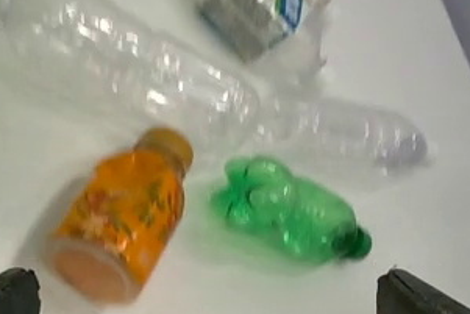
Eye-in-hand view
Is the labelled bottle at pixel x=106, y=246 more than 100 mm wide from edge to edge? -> no
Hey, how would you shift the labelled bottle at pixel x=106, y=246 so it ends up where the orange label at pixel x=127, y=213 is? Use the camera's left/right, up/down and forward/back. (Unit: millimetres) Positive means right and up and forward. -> (8, 18, 19)
